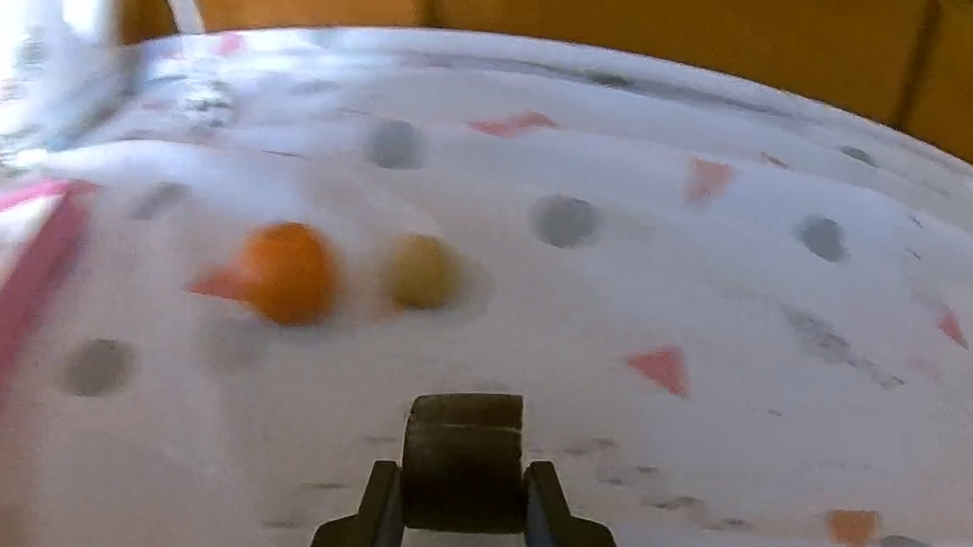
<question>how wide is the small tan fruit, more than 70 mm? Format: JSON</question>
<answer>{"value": false}</answer>
